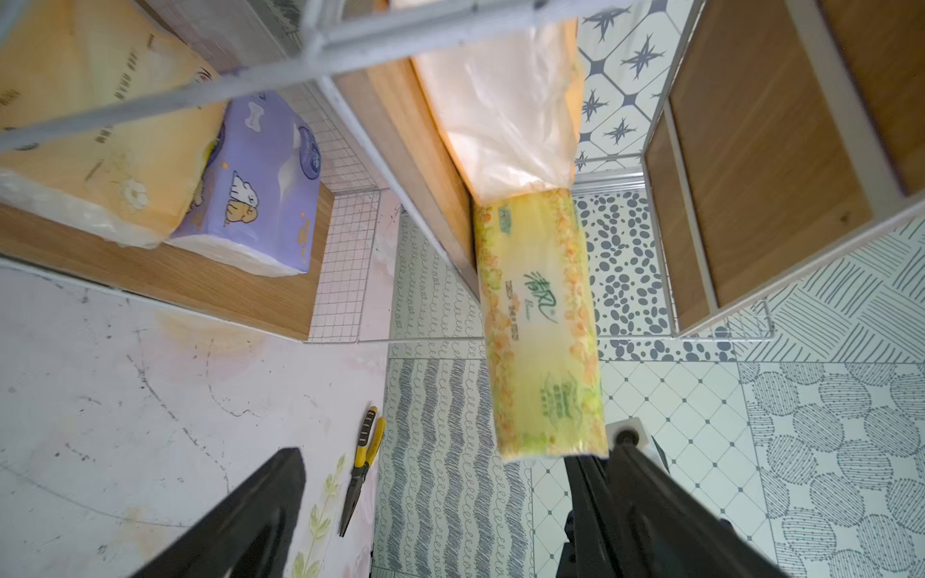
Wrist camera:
Q: Does the pale yellow-green tissue box at (x=531, y=254) lie left or right of the jaws?
A: Right
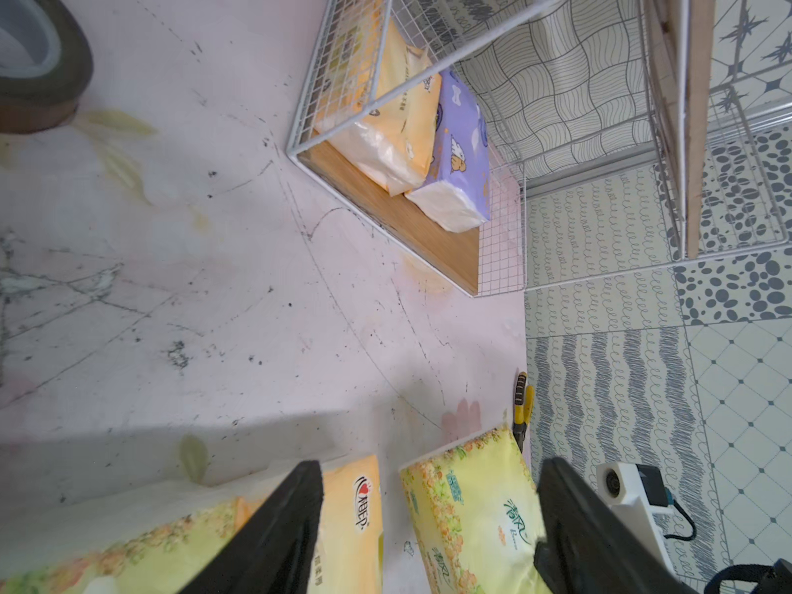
Q: Does the brown tape roll lie left or right of the jaws?
A: Left
